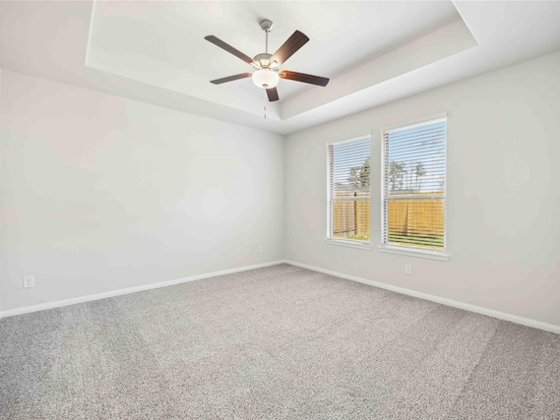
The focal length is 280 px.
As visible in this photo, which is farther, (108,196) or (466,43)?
(108,196)

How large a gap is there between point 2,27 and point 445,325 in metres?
4.62

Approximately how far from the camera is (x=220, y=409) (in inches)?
63.8

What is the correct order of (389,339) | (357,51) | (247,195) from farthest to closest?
(247,195)
(357,51)
(389,339)

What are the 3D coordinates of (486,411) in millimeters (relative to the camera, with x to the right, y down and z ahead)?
(1184, 1153, 1541)

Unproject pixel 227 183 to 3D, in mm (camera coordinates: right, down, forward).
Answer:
(-870, -453, 4741)

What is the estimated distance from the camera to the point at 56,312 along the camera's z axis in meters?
3.13

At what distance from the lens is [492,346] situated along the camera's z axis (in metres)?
2.23

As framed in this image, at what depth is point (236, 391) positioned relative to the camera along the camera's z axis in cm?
177

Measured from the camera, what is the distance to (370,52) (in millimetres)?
3042

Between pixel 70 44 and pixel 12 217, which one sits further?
pixel 12 217

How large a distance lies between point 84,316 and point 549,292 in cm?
461

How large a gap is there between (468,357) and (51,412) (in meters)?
2.79

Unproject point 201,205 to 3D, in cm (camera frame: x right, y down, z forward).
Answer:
(-123, -8, 445)

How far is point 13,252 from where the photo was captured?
3.08 m

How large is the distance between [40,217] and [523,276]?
16.8 feet

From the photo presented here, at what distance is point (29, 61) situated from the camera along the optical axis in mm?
2832

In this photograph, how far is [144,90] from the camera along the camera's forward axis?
3.44 m

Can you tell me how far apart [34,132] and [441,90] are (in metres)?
4.65

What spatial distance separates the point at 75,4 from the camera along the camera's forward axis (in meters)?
2.07

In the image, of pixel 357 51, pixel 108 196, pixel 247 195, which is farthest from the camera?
pixel 247 195

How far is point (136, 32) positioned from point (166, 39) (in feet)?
0.89
